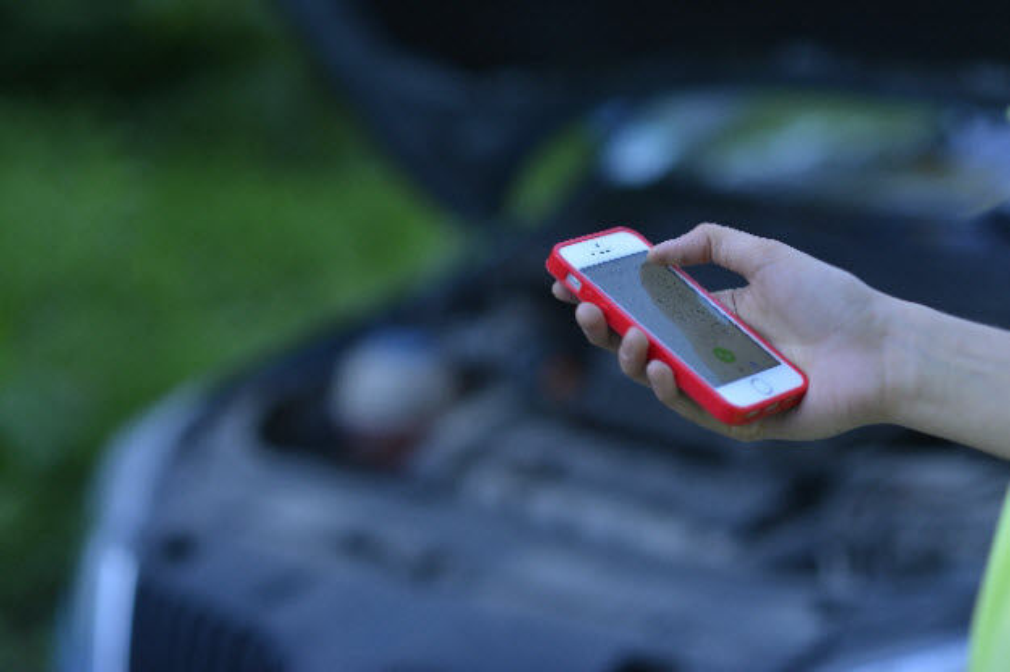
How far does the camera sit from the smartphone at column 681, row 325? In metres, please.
0.67
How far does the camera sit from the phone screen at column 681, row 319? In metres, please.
0.68
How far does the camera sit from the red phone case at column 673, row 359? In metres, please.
0.66
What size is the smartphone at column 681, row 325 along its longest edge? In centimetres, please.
11
